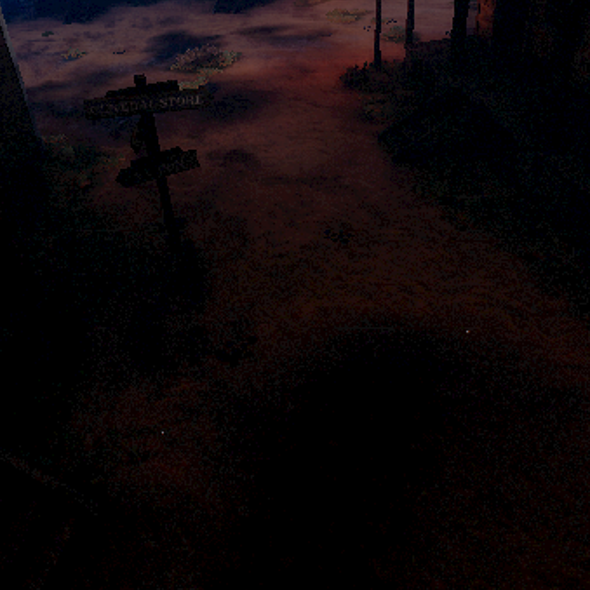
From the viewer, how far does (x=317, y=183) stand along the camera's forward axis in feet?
37.1

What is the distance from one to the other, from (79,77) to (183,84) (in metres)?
4.75

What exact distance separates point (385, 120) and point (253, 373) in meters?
8.55

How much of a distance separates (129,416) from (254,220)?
4.68m

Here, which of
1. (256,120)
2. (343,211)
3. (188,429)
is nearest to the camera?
(188,429)

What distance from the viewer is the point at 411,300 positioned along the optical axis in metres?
8.38

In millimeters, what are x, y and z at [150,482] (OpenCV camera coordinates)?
(-1602, 2001, 6207)

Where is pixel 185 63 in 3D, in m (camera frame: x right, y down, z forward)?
(-3.87, -8.22, 18.46)

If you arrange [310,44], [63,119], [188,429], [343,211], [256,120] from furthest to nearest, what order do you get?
[310,44], [63,119], [256,120], [343,211], [188,429]

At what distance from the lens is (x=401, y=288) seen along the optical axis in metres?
8.63

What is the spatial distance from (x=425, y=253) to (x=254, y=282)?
277cm

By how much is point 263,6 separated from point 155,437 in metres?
24.6

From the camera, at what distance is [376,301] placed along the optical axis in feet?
27.5

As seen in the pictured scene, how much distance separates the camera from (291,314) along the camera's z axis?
27.1ft

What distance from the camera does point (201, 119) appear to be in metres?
14.6

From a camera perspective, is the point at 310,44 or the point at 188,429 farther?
the point at 310,44

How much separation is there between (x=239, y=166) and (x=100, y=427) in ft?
23.3

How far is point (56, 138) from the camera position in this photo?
14056 millimetres

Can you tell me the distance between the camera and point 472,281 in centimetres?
866

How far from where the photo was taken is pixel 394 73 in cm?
1582

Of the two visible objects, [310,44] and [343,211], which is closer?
[343,211]

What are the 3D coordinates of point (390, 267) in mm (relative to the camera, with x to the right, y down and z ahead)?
(1445, -498, 9020)
